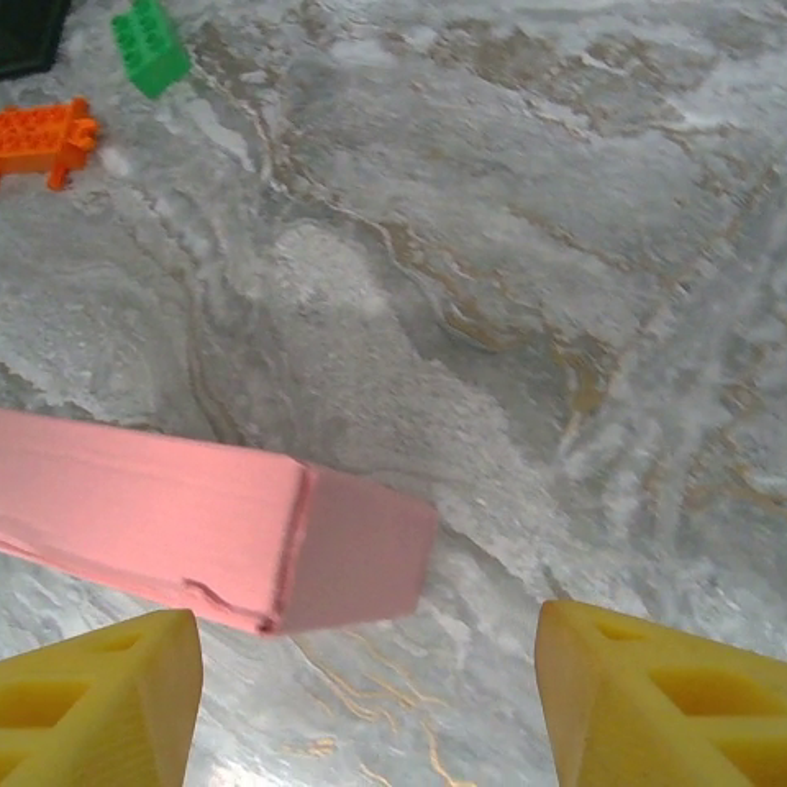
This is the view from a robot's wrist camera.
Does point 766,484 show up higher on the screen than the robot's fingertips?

Yes

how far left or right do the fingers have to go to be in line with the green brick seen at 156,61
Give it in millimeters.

Left: 113 mm

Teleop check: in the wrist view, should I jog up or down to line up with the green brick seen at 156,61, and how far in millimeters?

Up: 89 mm

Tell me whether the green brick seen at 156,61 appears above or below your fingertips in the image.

Above

